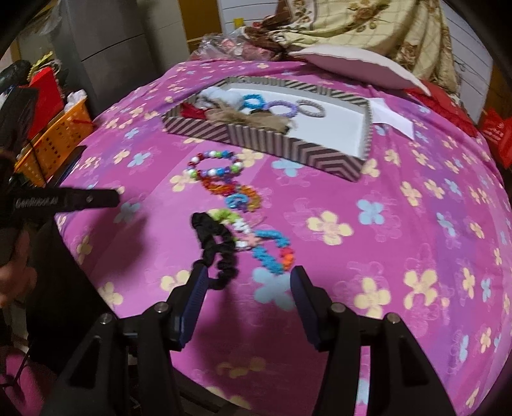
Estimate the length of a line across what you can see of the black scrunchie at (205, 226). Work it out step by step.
Actual size ≈ 6.6 cm
Edge pixels: (210, 216), (222, 288)
Size in the image = sqrt((222 - 210)^2 + (288 - 216)^2) = 73 px
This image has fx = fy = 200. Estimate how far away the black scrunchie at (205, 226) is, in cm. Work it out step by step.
Depth = focal length * actual size / size in the image = 200 * 6.6 / 73 = 18.1 cm
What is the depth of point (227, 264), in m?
0.163
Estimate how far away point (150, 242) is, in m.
0.195
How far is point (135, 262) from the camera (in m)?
0.184
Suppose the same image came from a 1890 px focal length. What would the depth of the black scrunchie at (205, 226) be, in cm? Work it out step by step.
Depth = focal length * actual size / size in the image = 1890 * 6.6 / 73 = 170.9 cm
